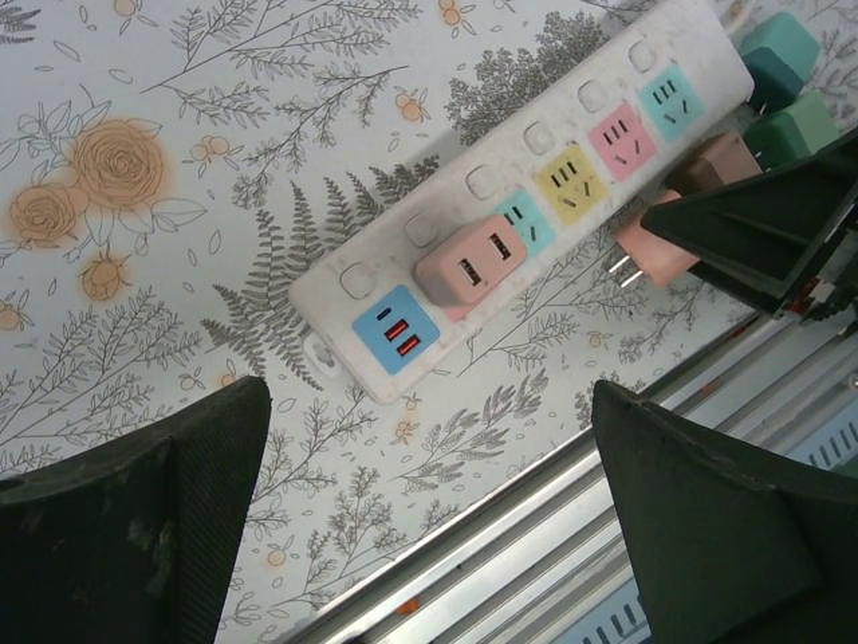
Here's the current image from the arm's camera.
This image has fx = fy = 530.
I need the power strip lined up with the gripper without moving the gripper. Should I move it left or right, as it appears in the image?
left
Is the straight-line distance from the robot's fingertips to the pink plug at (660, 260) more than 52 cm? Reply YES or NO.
NO
